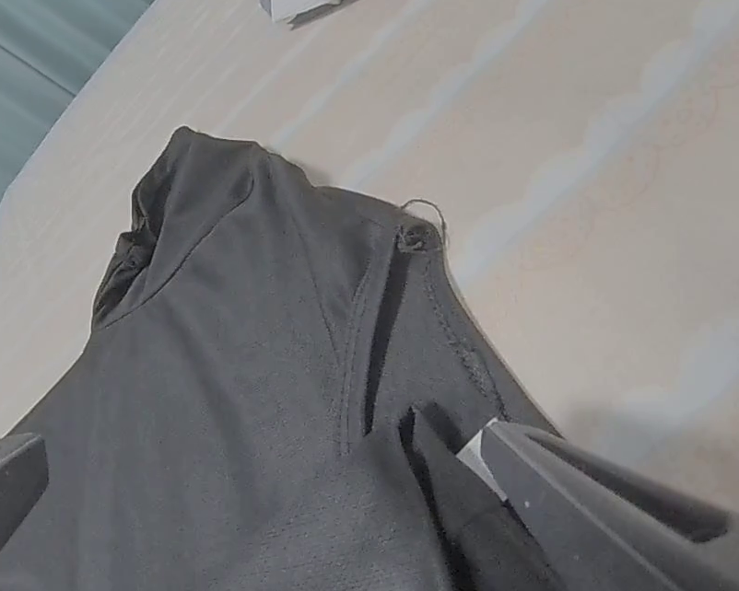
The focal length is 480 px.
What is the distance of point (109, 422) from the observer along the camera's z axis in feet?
0.845

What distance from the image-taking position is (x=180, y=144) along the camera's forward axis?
329 millimetres

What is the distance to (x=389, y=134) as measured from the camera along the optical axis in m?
0.221

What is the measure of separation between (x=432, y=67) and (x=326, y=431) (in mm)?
173

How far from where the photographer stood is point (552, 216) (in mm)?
158

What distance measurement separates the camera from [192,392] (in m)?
0.224

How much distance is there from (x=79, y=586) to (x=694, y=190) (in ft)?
1.031

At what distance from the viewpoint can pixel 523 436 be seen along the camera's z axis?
99 millimetres

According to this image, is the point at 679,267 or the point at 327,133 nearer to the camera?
the point at 679,267

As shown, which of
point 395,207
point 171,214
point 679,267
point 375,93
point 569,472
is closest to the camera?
point 569,472

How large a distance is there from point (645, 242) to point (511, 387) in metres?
0.057

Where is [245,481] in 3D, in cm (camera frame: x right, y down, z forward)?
(-4.6, 7.6, 18.5)

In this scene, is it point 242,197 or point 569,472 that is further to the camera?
point 242,197

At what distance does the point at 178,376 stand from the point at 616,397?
0.196 metres

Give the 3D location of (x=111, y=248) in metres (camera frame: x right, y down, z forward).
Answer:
(-0.225, -0.036, 0.378)

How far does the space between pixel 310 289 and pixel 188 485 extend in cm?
10.4

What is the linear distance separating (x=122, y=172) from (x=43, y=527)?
0.360m

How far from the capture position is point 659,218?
13.6cm

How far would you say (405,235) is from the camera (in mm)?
177

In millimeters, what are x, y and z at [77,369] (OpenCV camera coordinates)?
(-207, 62, 307)

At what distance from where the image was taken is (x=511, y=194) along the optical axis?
0.562ft

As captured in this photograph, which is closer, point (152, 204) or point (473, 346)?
point (473, 346)

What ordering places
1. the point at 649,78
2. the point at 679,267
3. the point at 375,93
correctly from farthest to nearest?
the point at 375,93 > the point at 649,78 > the point at 679,267
